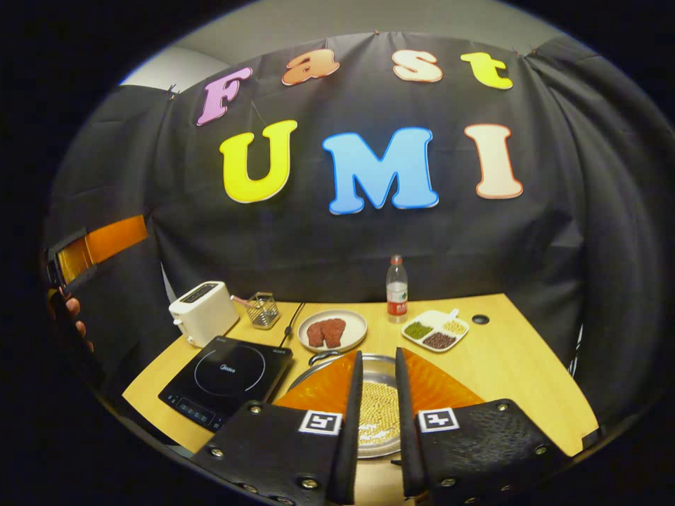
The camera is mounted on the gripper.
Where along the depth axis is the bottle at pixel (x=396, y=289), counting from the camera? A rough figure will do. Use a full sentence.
The depth at the bottle at pixel (x=396, y=289) is 60cm.

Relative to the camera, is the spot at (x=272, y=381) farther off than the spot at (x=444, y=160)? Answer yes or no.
No

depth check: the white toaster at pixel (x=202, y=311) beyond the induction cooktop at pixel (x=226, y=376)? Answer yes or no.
Yes

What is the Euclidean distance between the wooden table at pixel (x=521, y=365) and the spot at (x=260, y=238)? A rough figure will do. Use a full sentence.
The Euclidean distance from the wooden table at pixel (x=521, y=365) to the spot at (x=260, y=238) measures 92cm.

